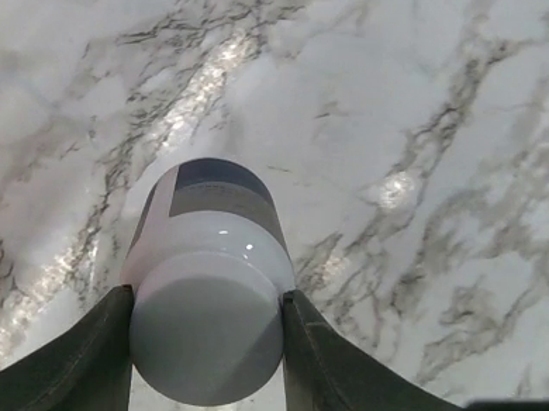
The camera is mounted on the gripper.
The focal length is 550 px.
Looking at this photo, would you say point <399, 28> is nearer to the camera than point <282, 314>? Return a boolean. Answer: false
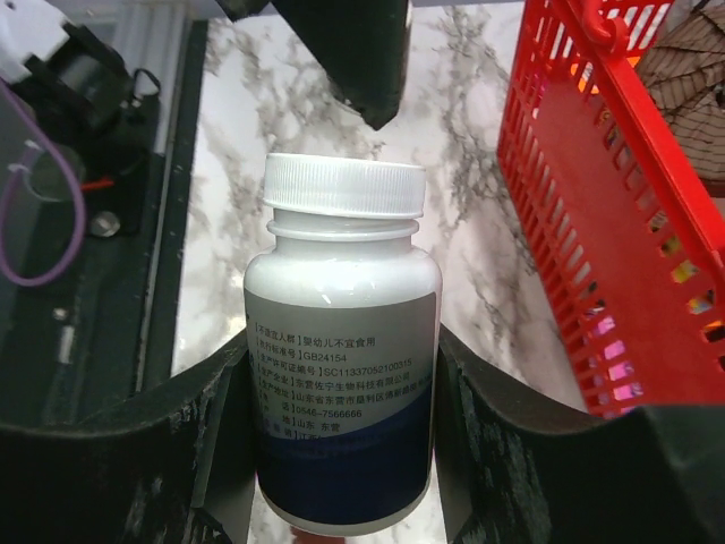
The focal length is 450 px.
Looking at this photo, would you say point <299, 487> is nearer to the camera than point <432, 48>? Return a boolean. Answer: true
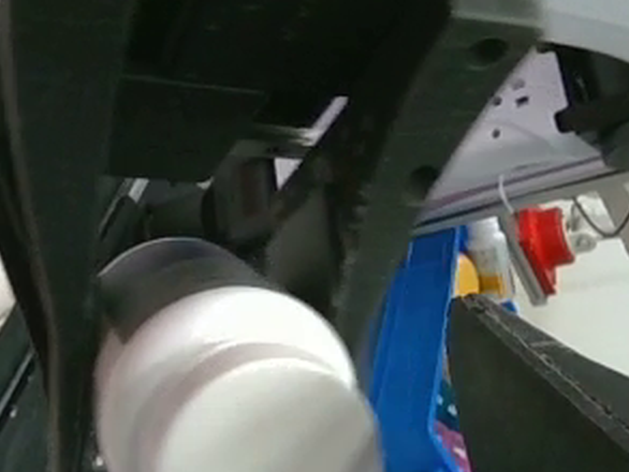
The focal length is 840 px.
Looking at this photo, would you say point <621, 470> is nearer to the camera than point <342, 226>? Return a boolean. Answer: true
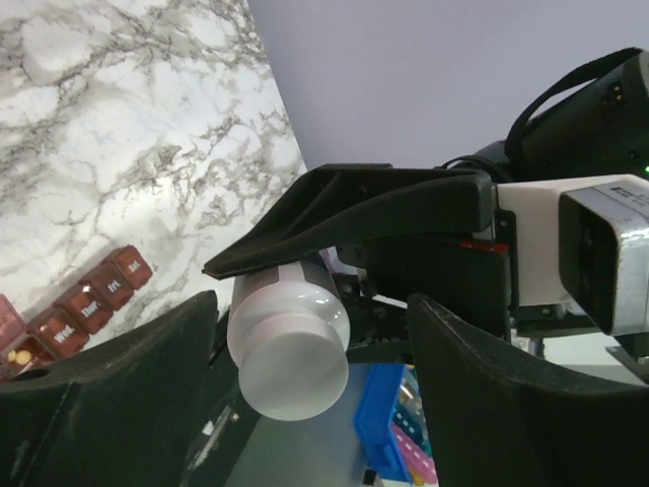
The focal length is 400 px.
Looking at this photo, would you say point <236, 236> is nearer to the camera than point <89, 126>? Return a boolean. Answer: false
